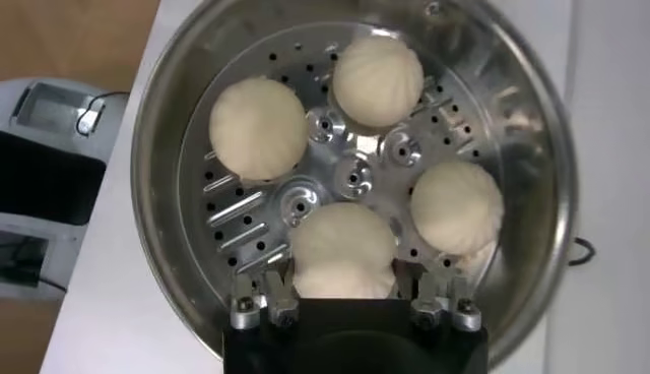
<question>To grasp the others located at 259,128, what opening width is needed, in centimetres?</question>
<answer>Somewhere near 7.0 centimetres.</answer>
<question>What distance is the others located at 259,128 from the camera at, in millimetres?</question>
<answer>About 229 millimetres.</answer>
